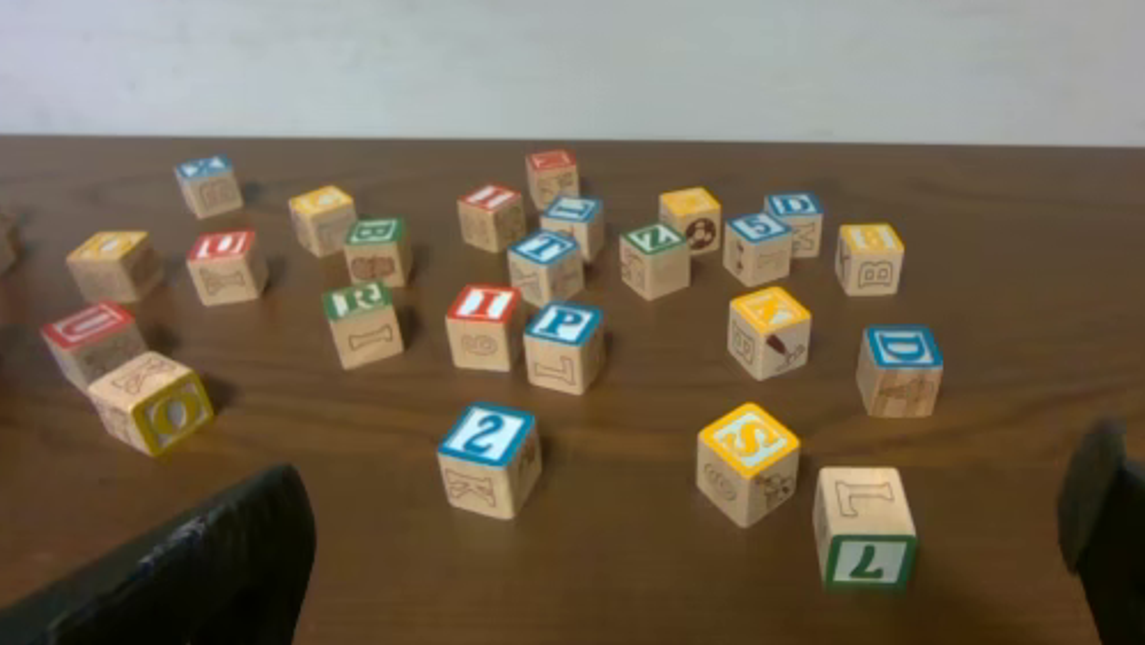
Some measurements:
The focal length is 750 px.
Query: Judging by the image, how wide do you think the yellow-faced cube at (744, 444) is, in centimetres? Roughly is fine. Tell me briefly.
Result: Measured across, the yellow-faced cube at (744, 444) comes to 4 cm.
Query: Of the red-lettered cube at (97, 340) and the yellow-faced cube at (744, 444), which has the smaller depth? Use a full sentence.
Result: Measured from the camera, the closer of the red-lettered cube at (97, 340) and the yellow-faced cube at (744, 444) is the yellow-faced cube.
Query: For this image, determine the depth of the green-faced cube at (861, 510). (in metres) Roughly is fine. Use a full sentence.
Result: The range from the camera to the green-faced cube at (861, 510) is 0.26 m.
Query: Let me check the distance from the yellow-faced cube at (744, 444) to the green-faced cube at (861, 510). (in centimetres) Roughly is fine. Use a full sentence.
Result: The segment joining the yellow-faced cube at (744, 444) and the green-faced cube at (861, 510) has a length of 5 cm.
